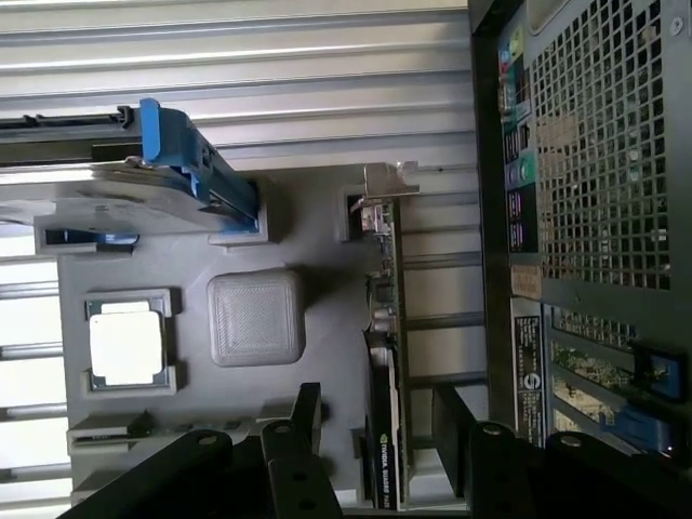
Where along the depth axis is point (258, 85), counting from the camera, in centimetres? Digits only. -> 27.6
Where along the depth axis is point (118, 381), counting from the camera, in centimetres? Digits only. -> 25.3
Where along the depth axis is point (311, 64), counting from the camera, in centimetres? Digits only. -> 27.6
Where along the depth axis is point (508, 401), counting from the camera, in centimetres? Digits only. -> 26.1
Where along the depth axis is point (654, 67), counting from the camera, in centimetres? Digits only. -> 13.4
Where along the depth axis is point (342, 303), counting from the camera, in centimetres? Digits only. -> 27.3
